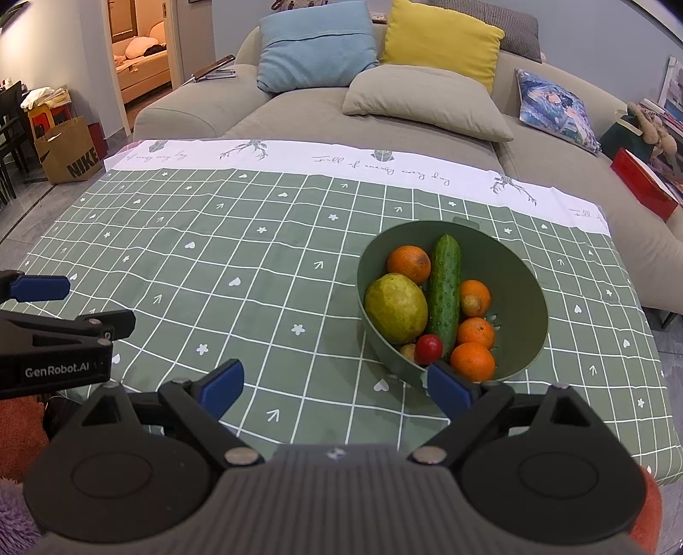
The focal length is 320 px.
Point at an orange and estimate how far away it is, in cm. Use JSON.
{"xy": [409, 264], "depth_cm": 32.1}
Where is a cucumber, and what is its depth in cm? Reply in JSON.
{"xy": [445, 292], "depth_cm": 31.6}
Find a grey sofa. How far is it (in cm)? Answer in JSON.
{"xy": [299, 111], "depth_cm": 79.2}
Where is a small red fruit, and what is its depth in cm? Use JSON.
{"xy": [429, 348], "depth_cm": 27.7}
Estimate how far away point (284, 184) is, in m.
0.533
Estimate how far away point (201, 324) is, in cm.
33.9
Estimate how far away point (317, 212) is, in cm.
47.6
